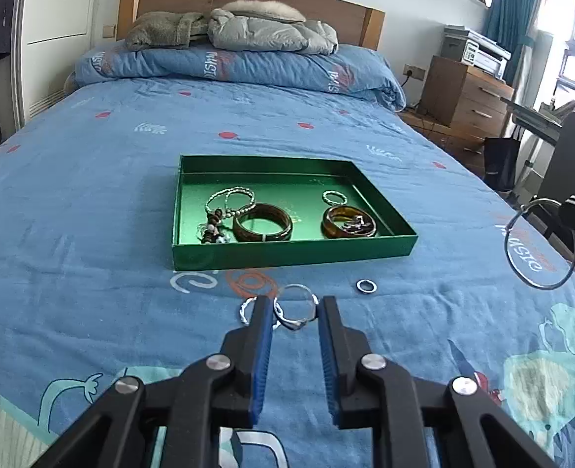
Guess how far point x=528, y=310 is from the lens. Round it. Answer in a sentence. Point x=528, y=310 appears at a camera distance of 33cm.
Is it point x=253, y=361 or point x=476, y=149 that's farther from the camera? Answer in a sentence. Out of point x=253, y=361 and point x=476, y=149, the one further from the camera is point x=476, y=149.
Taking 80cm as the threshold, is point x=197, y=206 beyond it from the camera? nope
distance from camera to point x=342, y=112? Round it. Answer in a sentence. In camera coordinates, point x=342, y=112 has a depth of 100cm.
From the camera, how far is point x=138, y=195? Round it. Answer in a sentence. In camera coordinates, point x=138, y=195 has a depth of 39cm.
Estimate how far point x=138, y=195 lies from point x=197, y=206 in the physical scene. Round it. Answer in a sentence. As the crow flies, point x=197, y=206 to point x=138, y=195 is 9cm.
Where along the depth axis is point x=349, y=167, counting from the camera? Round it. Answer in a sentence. From where the picture was taken, point x=349, y=167 is about 53cm away.
